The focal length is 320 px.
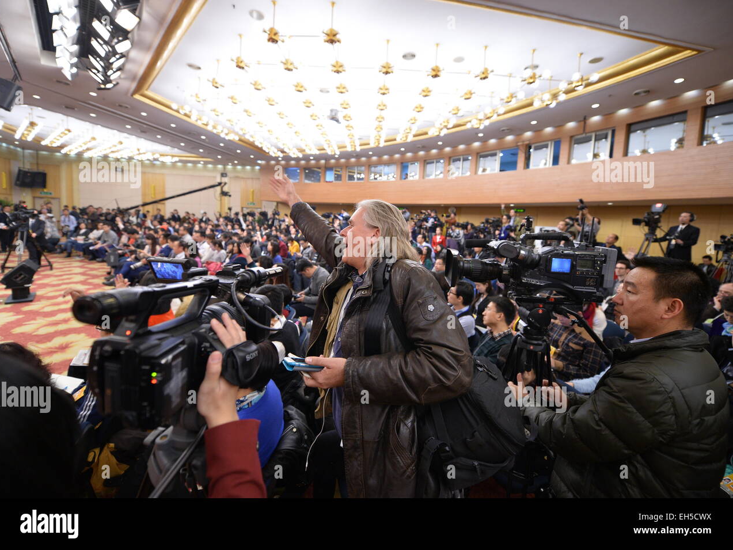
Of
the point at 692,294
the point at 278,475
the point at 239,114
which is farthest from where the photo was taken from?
the point at 239,114

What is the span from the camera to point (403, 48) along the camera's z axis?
257 inches

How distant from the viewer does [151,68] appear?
23.2 feet

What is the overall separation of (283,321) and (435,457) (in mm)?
1025

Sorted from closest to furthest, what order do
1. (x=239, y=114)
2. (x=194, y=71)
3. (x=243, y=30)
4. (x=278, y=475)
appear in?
(x=278, y=475) → (x=243, y=30) → (x=194, y=71) → (x=239, y=114)

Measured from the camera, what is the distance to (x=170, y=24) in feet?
17.3

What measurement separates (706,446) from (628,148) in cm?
1082

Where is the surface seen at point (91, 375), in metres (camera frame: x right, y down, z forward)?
(-0.49, 0.18, 0.58)

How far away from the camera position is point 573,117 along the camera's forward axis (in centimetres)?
940

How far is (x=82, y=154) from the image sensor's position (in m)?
19.4

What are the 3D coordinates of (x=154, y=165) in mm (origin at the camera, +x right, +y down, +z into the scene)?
(-13968, -7201, 21285)

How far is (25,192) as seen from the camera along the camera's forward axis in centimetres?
1797

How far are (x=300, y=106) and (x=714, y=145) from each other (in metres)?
10.7

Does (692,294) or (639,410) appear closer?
(639,410)

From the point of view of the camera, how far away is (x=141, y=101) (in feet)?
30.2

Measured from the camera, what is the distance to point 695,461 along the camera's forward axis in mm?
1033

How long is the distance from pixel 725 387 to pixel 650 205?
1079cm

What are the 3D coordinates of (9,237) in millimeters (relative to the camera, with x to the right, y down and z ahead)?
(-10841, -1134, 9794)

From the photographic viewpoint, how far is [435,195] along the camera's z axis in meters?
14.9

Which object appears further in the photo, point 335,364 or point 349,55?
point 349,55

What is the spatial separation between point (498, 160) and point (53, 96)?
14.4 metres

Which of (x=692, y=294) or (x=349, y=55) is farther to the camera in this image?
(x=349, y=55)

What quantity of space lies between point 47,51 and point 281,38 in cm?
440
